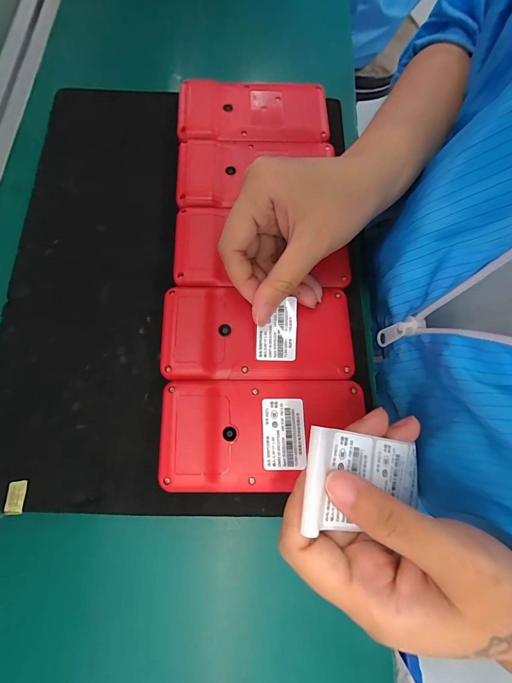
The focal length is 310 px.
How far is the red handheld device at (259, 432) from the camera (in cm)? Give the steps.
Edge pixels: (162, 413), (365, 413)
Real size ≈ 12.2 cm
Size in pixels = 365 − 162 = 203 px
Distance = focal length × real size / size in pixels = 310 × 12.2 / 203 = 18.6 cm
